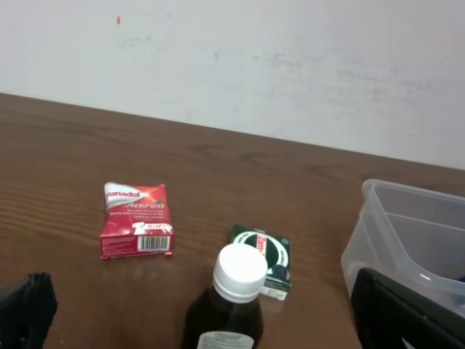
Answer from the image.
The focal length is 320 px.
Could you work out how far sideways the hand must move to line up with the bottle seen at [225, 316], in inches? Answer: Right 0.7 inches
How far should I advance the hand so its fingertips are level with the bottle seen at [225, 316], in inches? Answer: 2.3 inches
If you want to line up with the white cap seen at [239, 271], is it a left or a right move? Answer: Right
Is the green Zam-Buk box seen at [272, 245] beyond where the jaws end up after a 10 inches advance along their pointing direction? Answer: Nope
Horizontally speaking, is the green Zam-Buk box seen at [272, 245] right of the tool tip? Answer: Yep
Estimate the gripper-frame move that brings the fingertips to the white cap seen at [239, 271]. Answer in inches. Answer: Right 1.0 inches, down 2.1 inches, forward 2.5 inches
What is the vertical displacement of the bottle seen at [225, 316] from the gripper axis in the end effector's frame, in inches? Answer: Down 3.3 inches
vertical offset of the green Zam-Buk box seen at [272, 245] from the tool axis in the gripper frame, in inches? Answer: Down 5.2 inches
